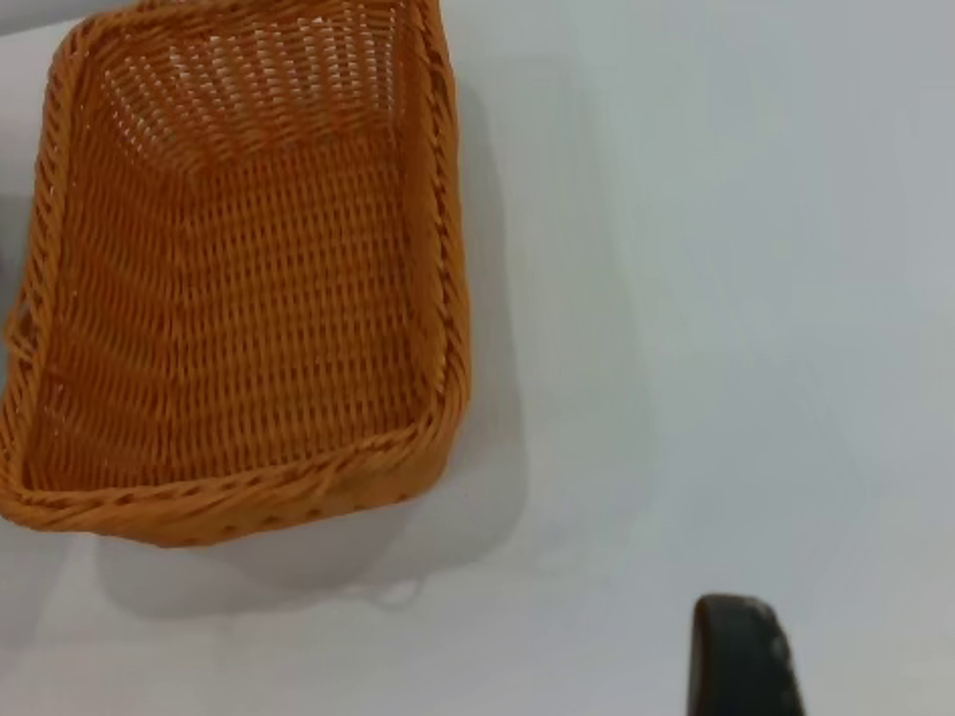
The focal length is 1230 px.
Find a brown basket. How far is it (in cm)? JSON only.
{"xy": [239, 255], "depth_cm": 59.1}
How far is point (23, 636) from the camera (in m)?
0.507
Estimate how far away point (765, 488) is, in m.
0.486
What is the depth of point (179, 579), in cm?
50.7
